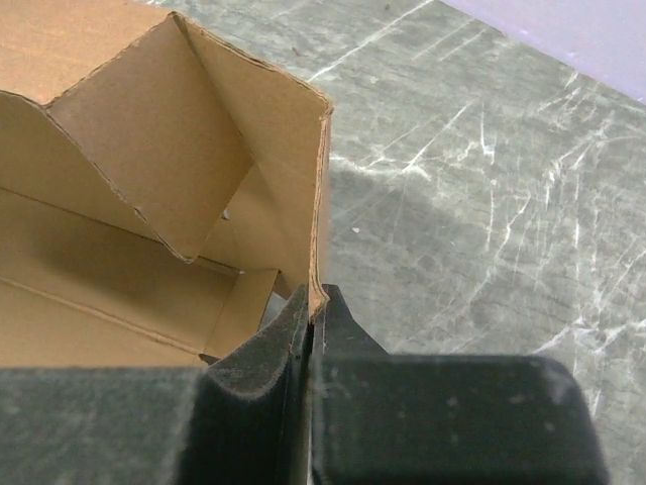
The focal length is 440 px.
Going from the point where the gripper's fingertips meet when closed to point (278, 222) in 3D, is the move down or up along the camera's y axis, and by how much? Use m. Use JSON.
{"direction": "up", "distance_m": 0.027}

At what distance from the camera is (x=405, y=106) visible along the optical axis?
384mm

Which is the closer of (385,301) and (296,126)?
(296,126)

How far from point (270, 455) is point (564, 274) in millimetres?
339

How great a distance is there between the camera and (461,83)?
0.40 meters

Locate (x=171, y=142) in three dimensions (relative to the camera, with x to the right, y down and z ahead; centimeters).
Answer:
(-5.3, -3.5, 15.5)

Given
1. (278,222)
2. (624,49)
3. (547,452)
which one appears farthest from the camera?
(624,49)

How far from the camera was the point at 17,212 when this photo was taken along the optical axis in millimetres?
306

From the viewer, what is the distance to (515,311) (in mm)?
319

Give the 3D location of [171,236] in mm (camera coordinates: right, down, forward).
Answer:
(-59, -2, 172)

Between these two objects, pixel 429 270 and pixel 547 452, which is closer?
pixel 547 452

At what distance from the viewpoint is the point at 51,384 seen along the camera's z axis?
0.109ft

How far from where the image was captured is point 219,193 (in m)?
0.18

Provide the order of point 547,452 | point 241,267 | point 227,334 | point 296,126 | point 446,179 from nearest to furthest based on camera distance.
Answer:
point 547,452 < point 296,126 < point 227,334 < point 241,267 < point 446,179

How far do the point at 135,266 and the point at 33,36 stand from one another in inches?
7.31

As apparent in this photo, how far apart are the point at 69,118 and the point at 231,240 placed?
14.2cm

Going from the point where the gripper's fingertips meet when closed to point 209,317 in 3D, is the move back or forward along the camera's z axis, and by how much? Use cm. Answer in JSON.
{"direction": "forward", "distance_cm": 13.6}

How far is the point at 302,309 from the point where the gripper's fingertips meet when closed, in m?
0.03

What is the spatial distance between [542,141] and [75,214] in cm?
38.1

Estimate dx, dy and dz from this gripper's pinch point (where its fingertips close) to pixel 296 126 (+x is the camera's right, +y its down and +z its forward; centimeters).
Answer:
(-0.8, -5.8, 0.2)

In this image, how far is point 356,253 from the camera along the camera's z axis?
0.33 metres

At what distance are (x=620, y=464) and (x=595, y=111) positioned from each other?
300 millimetres

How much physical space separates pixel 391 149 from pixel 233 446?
1.125 ft

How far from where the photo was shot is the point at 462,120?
1.257ft

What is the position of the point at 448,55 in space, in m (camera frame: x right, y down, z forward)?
(0.120, -0.179, 0.412)

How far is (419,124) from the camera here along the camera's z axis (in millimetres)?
377
